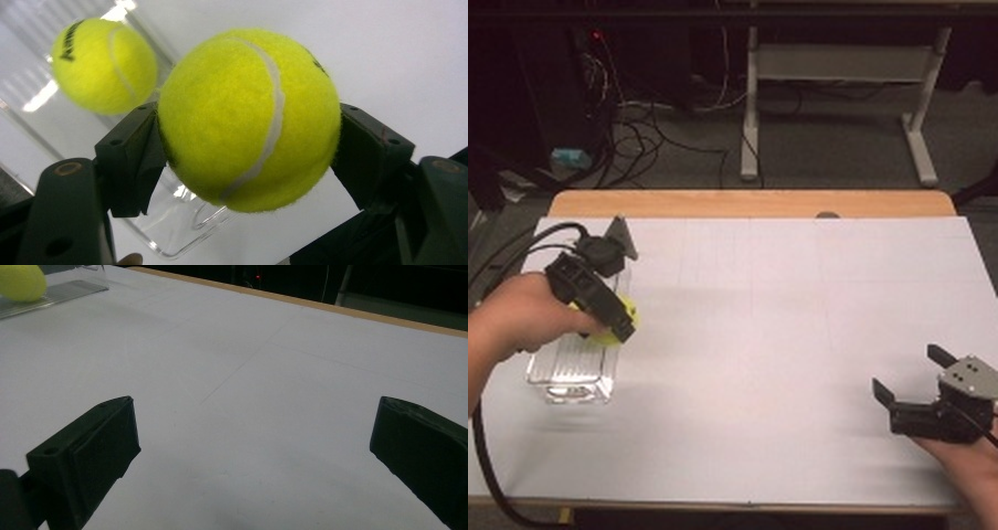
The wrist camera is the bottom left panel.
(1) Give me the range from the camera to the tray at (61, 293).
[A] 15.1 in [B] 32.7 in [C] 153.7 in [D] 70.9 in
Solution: [A]
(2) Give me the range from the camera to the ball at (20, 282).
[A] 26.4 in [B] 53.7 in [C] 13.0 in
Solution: [C]
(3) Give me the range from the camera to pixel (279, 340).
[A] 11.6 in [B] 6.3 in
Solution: [A]
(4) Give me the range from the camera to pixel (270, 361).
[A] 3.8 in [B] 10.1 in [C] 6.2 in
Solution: [B]
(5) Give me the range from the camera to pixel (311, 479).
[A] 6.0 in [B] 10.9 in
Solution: [A]
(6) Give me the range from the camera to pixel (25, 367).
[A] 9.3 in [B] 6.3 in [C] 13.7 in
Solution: [A]
